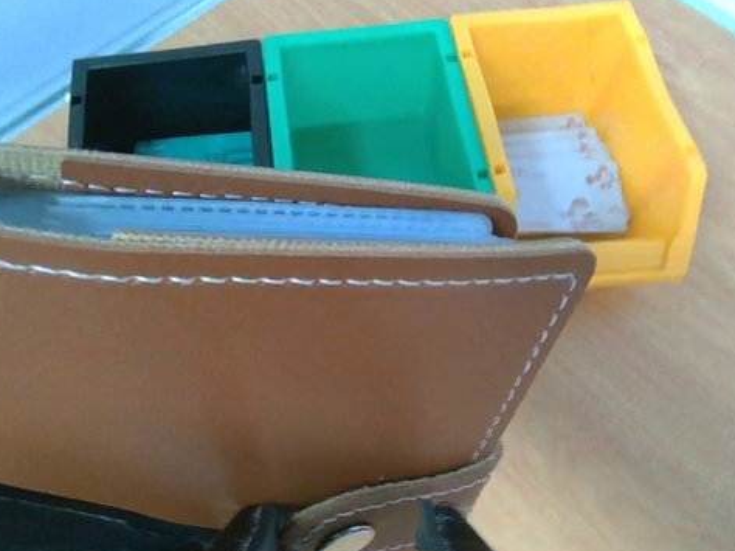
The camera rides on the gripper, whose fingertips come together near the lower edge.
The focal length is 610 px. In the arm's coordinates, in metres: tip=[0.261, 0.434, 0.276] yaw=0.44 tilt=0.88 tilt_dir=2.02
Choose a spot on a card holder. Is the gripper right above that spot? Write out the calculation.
Card holder: pixel (239, 359)
Where the gripper would land: (348, 537)
Gap right in the image ≈ -0.012 m
Gap up in the image ≈ 0.016 m
Image right, in the arm's axes = (cos(yaw), sin(yaw)) = (cos(0.44), sin(0.44)) = (0.905, 0.426)
Image up, in the arm's axes = (-sin(yaw), cos(yaw)) = (-0.426, 0.905)
Move = gap right × image right + gap up × image up = -0.012 × (0.905, 0.426) + 0.016 × (-0.426, 0.905) = (-0.018, 0.009) m
Goal = tip + move = (0.261, 0.434) + (-0.018, 0.009) = (0.243, 0.443) m
Length of the move = √((-0.018)² + 0.009²) = 0.02012 m
Lined up (within 0.02 m)? 0.02012 ≥ 0.02, so no
